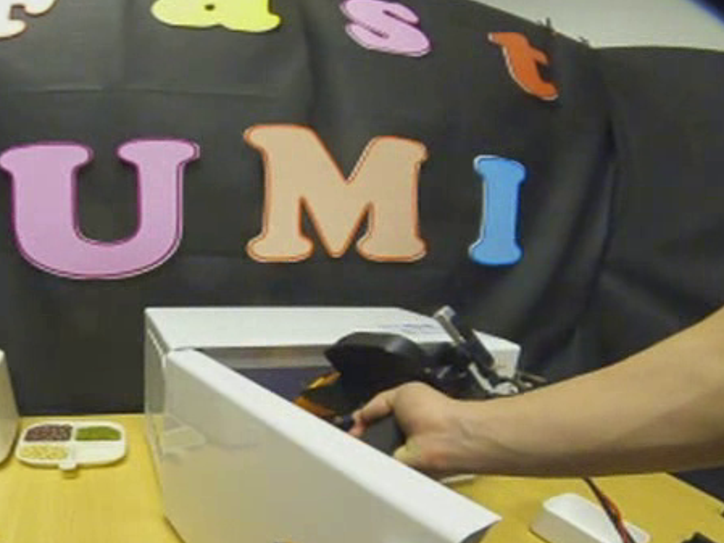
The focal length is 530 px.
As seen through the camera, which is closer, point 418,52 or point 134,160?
point 134,160

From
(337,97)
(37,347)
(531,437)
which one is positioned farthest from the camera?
(337,97)

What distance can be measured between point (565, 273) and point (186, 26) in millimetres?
977

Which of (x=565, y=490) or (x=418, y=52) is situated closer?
(x=565, y=490)

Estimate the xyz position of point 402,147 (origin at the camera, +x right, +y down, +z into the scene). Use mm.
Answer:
(92, -262, 959)

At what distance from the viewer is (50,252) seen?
0.705 metres

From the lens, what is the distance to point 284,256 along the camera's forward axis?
88.5cm

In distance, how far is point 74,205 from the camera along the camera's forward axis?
0.714m

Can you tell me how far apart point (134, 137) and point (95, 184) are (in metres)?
0.108

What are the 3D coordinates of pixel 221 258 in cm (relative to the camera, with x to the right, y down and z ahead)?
(-23.1, -2.5, 83.6)

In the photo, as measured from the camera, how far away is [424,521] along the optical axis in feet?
0.701

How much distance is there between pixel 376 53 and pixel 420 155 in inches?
9.07

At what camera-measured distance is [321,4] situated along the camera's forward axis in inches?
33.88

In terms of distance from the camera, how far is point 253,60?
819 millimetres

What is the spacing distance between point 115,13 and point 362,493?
2.810 ft

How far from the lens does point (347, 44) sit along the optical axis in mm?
892

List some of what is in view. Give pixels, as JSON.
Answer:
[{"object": "white microwave oven", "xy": [291, 482]}]

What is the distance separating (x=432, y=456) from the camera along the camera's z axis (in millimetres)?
350
